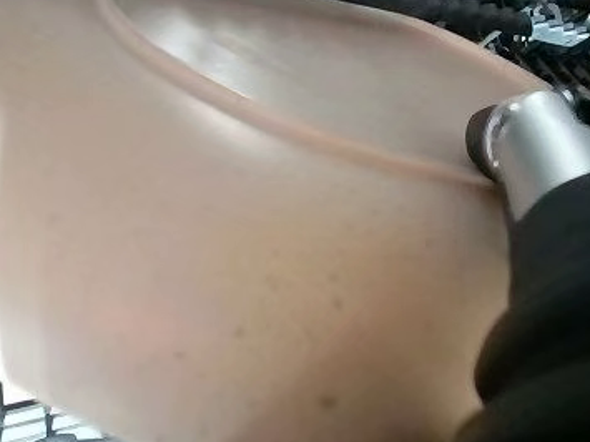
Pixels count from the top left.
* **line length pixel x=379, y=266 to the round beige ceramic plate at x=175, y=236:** 3 cm
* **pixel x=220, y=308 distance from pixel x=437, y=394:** 4 cm
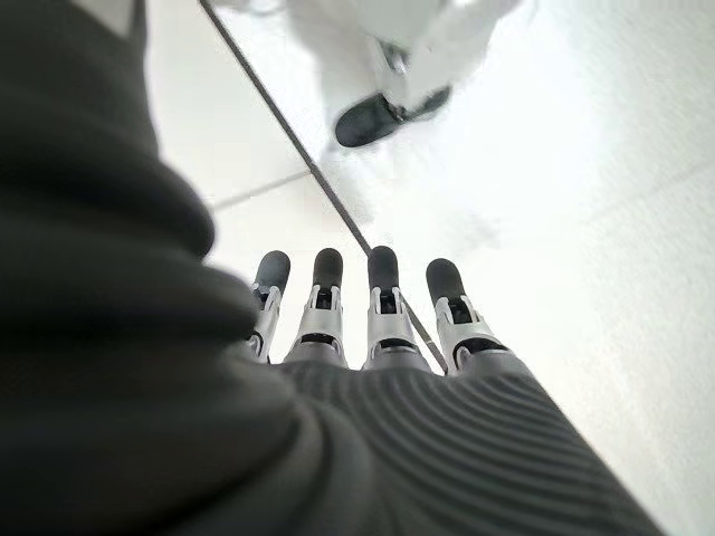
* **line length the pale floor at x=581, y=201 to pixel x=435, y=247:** 21 cm
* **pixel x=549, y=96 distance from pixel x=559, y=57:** 5 cm
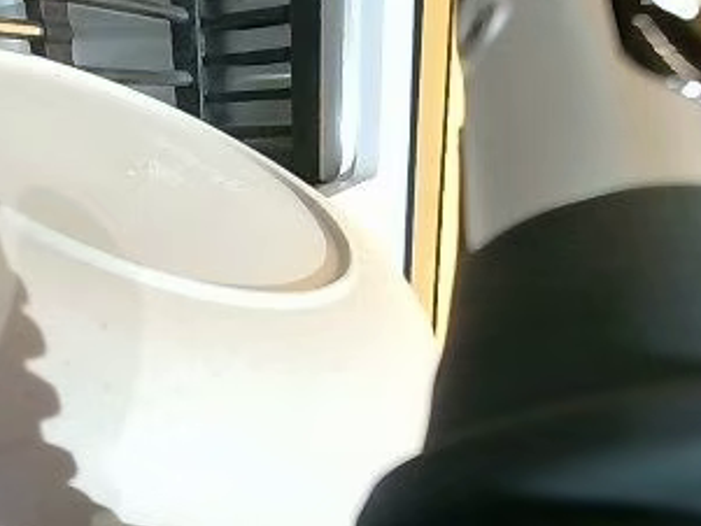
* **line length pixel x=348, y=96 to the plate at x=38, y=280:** 32 cm
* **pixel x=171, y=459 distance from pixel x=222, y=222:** 7 cm
